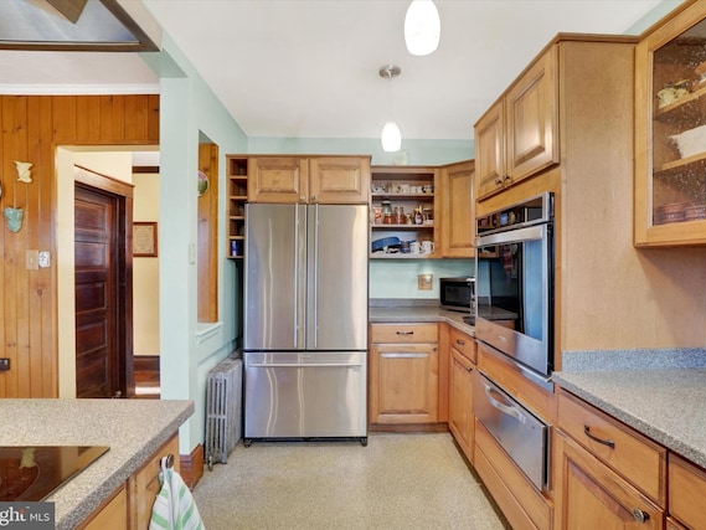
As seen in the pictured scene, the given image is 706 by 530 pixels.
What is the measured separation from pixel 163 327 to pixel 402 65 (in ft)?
6.94

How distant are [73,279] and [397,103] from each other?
2.78 meters

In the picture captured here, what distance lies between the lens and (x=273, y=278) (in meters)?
2.68

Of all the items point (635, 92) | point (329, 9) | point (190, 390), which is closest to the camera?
point (635, 92)

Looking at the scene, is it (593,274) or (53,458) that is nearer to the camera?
(53,458)

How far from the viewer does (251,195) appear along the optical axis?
2.86 meters

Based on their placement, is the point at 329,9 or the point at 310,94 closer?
the point at 329,9

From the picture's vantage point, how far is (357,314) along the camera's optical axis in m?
2.68

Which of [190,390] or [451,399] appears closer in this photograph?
[190,390]

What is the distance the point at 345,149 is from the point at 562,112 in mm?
2321

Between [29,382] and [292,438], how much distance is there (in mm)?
1854

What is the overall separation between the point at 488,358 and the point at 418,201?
1786 millimetres

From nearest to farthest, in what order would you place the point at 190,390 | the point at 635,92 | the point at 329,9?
the point at 635,92 → the point at 329,9 → the point at 190,390

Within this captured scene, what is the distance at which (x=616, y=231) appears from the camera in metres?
1.37

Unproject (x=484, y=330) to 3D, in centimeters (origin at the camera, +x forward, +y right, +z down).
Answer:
(203, 75, 38)

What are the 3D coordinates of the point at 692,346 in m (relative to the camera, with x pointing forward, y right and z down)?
(1.39, 1.35, 0.33)

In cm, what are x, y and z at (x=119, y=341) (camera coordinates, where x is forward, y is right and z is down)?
(360, -226, 75)

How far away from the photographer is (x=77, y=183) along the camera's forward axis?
9.87ft

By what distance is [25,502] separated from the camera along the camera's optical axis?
62 cm

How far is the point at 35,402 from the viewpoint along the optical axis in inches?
44.3

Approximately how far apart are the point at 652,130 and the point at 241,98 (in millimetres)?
2468

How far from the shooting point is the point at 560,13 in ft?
5.65

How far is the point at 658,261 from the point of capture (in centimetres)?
138
